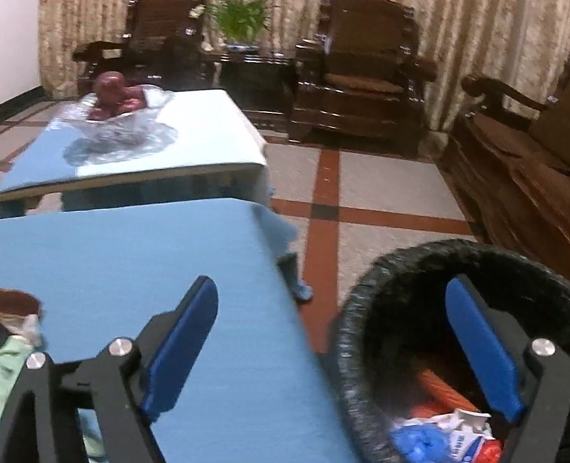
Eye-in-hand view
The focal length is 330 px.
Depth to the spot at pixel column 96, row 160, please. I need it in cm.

The spot at pixel column 96, row 160 lies at roughly 57.7cm from the camera.

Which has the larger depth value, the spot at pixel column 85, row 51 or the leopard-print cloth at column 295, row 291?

The camera can't see the leopard-print cloth from here.

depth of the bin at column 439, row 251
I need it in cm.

The depth of the bin at column 439, row 251 is 36.1cm.

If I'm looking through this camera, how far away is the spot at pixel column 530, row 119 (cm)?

Seen from the camera, the spot at pixel column 530, row 119 lies at a depth of 146.5cm.

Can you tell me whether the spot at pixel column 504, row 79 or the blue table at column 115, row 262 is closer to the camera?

From the camera's viewpoint, the closer of the spot at pixel column 504, row 79 and the blue table at column 115, row 262 is the blue table at column 115, row 262.

